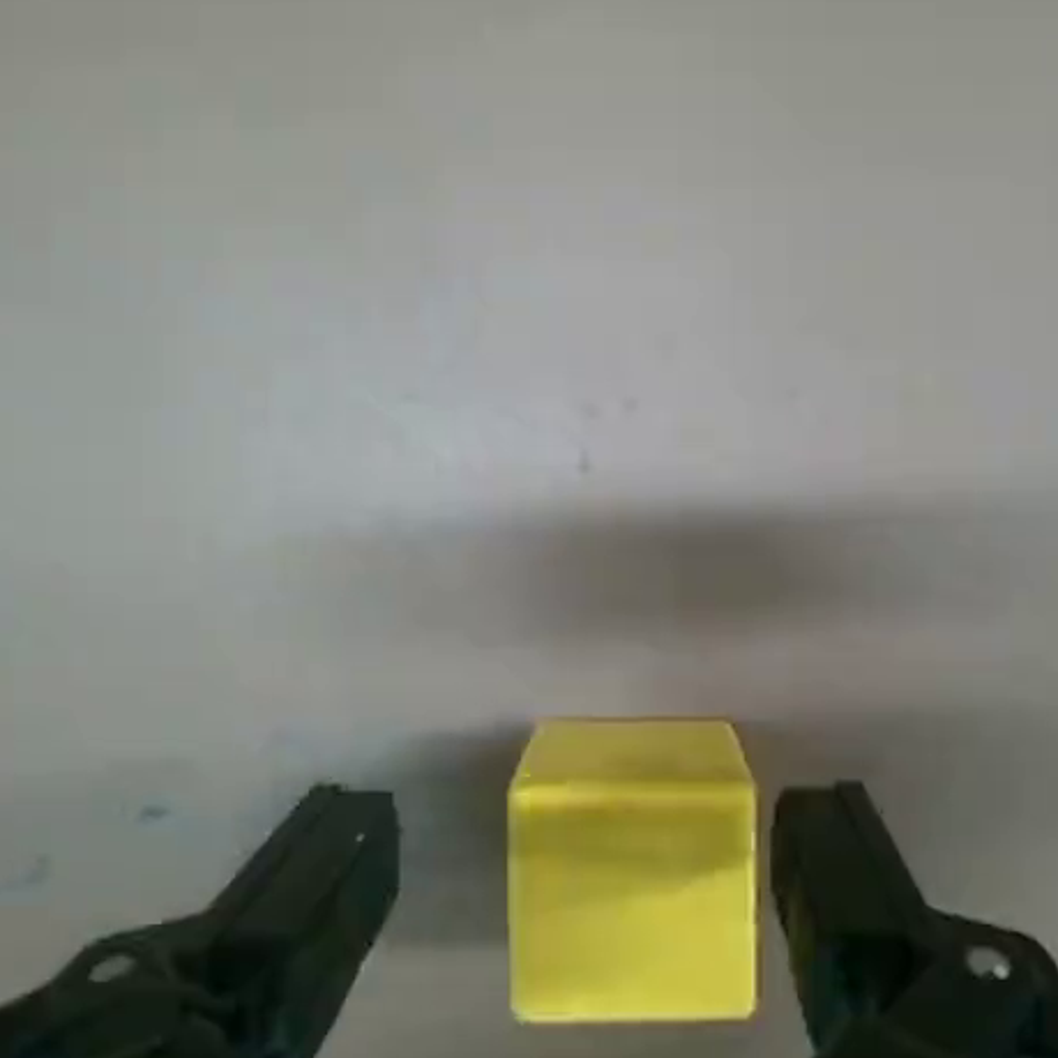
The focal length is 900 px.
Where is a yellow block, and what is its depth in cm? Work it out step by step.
Location: (635, 872)
Endpoints: (633, 720), (633, 1022)
Size in pixels = 1022 - 720 = 302 px
Real size: about 6.4 cm
Depth = focal length * real size / size in pixels = 900 * 6.4 / 302 = 19.1 cm
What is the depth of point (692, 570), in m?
0.219
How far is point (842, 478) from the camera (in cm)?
21.8
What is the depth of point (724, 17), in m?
0.212
